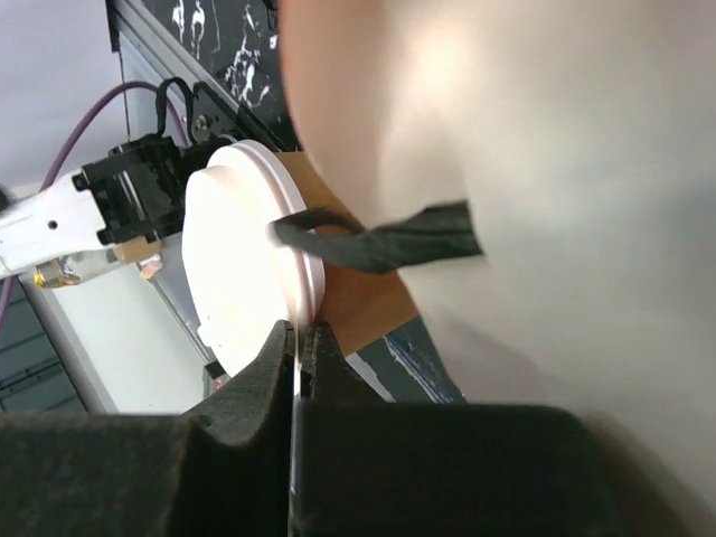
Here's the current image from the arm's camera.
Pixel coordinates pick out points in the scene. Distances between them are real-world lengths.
**Question:** The point at x=152, y=176 from the point at x=53, y=22, distance? No need to be exact. Answer in a sentence.
**Answer:** The actual distance between the point at x=152, y=176 and the point at x=53, y=22 is close to 33 cm.

**Question:** The point at x=278, y=267 from the point at x=273, y=177, distance? No need to be exact. Answer in a sentence.
**Answer:** The actual distance between the point at x=278, y=267 and the point at x=273, y=177 is close to 3 cm.

**Question:** The point at x=246, y=78 from the point at x=383, y=284, distance? No need to be exact. Answer in a sentence.
**Answer:** The actual distance between the point at x=246, y=78 and the point at x=383, y=284 is close to 33 cm.

**Question:** So how far away from us is the point at x=152, y=176 in this picture? No need to be exact. Answer in a sentence.
**Answer:** Relative to the camera, the point at x=152, y=176 sits at a depth of 38 cm.

